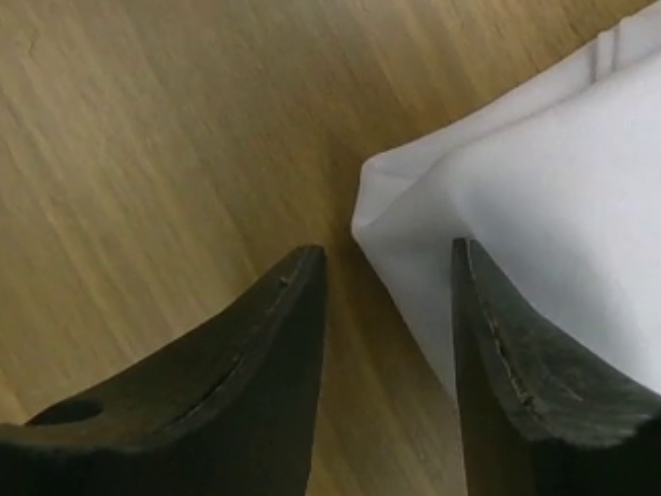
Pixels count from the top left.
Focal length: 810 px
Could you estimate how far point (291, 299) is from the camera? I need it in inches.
roughly 4.5in
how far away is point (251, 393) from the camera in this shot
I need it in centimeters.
roughly 8.7cm
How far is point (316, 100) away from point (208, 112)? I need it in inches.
roughly 0.8in
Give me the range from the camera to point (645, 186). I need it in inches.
roughly 5.6in
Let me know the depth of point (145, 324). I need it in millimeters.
roughly 166mm
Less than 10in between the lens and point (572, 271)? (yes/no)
yes
